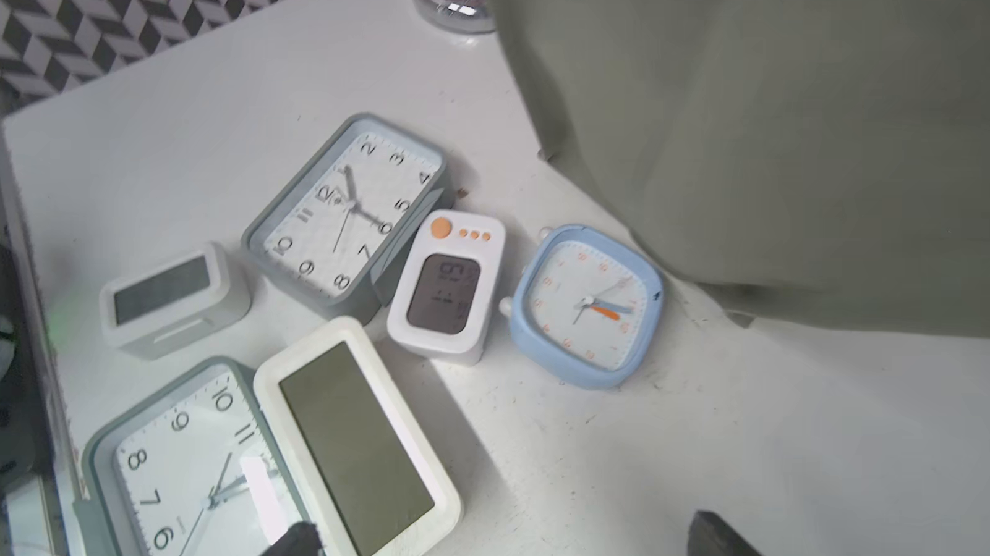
Input: Suppose a light puff of air blows the blue alarm clock at (x=584, y=306) slightly toward the camera's right. Do the blue alarm clock at (x=584, y=306) and the white digital alarm clock at (x=164, y=306) end up further apart or closer together?
Output: further apart
Input: Which direction, left or right as seen by the camera, moves the blue alarm clock at (x=584, y=306) horizontally farther from the white digital alarm clock at (x=164, y=306)?
Output: right
